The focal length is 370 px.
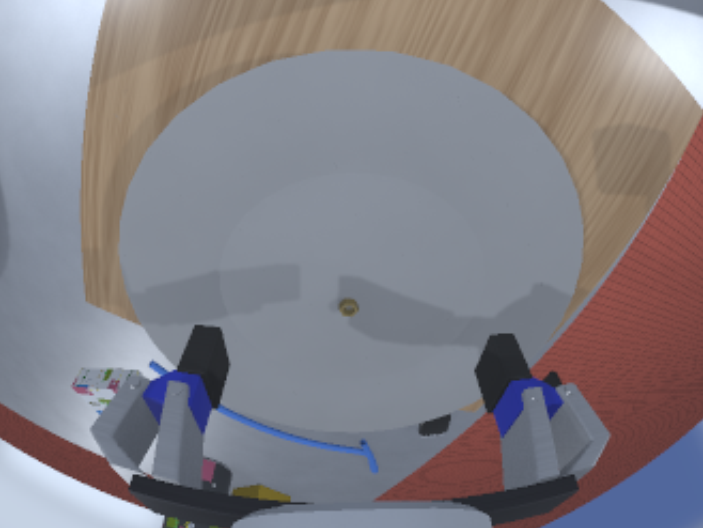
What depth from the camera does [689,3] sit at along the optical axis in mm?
105

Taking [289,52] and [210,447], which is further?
[210,447]

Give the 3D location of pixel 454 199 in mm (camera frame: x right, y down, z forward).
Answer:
(50, -30, 171)

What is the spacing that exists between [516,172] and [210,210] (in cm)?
14.6

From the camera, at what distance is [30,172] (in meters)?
0.161

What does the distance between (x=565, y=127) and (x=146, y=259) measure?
0.229 metres

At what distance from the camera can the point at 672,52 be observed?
0.407 feet

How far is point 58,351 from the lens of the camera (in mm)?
263

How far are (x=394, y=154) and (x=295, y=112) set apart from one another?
0.047m

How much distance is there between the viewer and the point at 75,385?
0.255m

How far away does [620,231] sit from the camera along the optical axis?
19.0 cm

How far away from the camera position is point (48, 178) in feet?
0.538

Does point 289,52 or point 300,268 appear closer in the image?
point 289,52

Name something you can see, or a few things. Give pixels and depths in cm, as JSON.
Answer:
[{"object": "plate", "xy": [357, 221], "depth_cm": 17.8}, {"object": "box", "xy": [101, 385], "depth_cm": 25.3}, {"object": "plug", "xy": [434, 426], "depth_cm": 28.7}]

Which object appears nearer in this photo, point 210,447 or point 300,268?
point 300,268

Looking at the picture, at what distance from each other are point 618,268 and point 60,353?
1.480 m

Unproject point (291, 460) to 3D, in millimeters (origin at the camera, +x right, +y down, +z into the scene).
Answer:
(-62, 214, 357)

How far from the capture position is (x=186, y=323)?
210 mm
